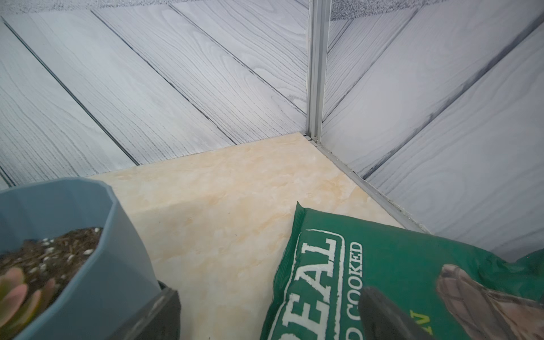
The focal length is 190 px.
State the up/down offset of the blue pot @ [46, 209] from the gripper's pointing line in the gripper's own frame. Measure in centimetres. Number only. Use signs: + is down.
-1.7
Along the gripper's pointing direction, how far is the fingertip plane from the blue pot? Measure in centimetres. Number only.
4.1
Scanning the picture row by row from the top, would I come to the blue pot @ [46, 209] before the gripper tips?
yes
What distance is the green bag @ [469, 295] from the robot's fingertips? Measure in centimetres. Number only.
16.3
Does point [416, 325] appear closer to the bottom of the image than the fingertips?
yes
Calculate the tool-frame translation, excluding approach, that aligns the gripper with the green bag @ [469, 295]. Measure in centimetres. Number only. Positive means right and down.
15.2, 4.9
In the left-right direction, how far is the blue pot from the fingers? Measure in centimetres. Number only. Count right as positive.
-14.9
